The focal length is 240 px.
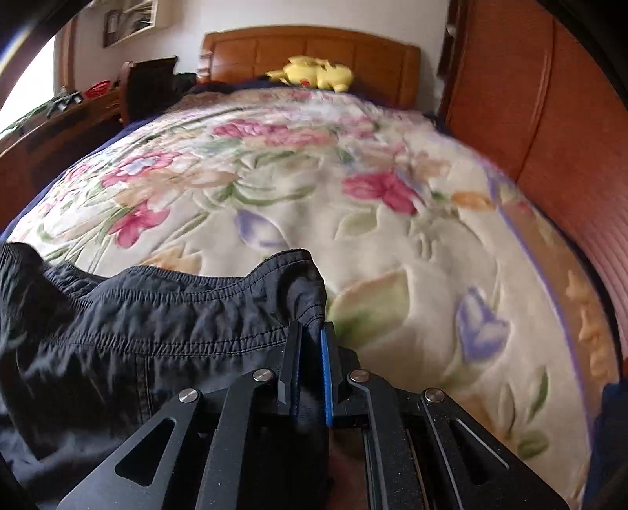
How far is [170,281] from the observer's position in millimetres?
180

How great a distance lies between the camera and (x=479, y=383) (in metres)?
0.16

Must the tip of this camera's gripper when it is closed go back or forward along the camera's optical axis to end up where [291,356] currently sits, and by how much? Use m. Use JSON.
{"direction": "back", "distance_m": 0.046}

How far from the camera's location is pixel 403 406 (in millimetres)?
62

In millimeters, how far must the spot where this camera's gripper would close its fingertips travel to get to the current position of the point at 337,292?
99

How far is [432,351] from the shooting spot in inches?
7.10

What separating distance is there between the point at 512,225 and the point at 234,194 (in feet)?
1.49

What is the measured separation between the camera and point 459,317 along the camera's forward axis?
0.676ft

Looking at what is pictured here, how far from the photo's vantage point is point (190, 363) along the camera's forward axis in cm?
13.7

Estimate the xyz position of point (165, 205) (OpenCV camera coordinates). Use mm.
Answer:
(-218, -92, 306)

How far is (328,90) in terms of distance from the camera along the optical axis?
1.04 meters

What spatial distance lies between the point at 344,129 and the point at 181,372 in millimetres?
758

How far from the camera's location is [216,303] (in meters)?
0.17

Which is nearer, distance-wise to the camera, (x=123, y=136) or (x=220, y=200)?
(x=220, y=200)

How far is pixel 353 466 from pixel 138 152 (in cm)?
75.7

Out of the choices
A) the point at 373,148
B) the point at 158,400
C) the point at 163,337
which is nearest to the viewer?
the point at 158,400

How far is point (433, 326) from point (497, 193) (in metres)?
0.35

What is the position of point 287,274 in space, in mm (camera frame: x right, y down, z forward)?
(-15, 5, 152)

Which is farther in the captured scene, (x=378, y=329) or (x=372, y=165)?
(x=372, y=165)

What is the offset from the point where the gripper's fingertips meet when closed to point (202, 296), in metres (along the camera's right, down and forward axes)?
(-0.085, -0.014, 0.043)

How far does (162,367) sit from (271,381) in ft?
0.37

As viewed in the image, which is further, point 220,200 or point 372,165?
point 372,165

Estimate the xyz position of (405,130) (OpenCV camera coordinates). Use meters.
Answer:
(0.346, -0.501, 0.735)

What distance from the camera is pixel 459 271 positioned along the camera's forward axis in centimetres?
25.3

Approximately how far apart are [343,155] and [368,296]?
362 millimetres

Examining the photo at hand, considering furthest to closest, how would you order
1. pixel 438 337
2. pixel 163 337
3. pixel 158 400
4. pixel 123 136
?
pixel 123 136, pixel 438 337, pixel 163 337, pixel 158 400

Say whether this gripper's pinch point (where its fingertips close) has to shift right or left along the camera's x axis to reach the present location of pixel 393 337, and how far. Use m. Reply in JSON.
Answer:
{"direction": "right", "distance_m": 0.068}
